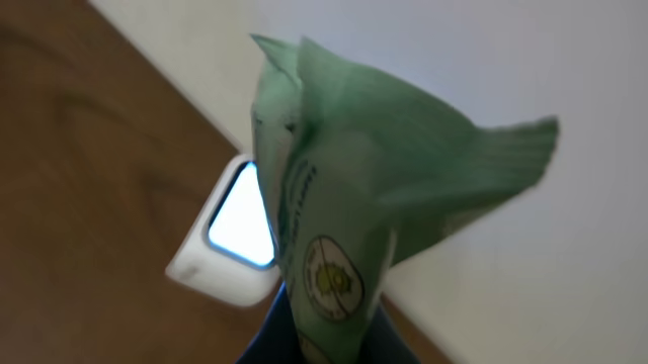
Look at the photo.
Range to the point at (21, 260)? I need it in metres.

The camera is 0.260 metres from the point at (21, 260).

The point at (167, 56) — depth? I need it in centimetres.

Roughly 35.8 centimetres from the viewpoint.

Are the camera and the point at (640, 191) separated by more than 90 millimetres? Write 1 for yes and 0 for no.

1

